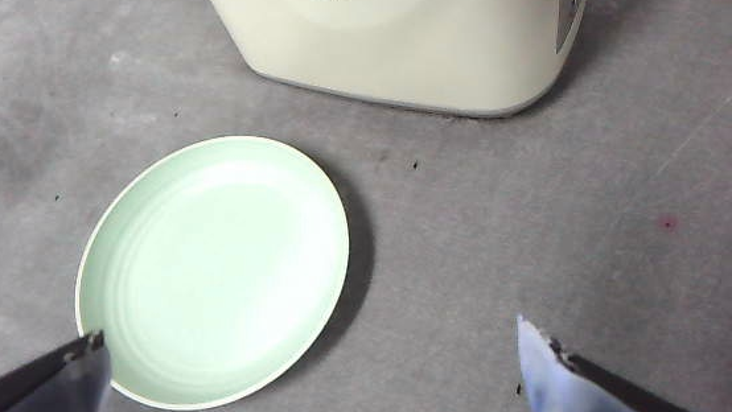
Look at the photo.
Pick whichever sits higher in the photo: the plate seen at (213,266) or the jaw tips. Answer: The plate seen at (213,266).
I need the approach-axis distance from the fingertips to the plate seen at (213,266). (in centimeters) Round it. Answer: Approximately 26 cm.
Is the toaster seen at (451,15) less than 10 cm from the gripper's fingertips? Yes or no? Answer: No.
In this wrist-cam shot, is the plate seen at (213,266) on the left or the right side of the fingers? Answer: Left.
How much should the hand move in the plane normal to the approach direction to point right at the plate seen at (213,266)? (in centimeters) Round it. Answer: Left by 7 cm, then down by 10 cm.
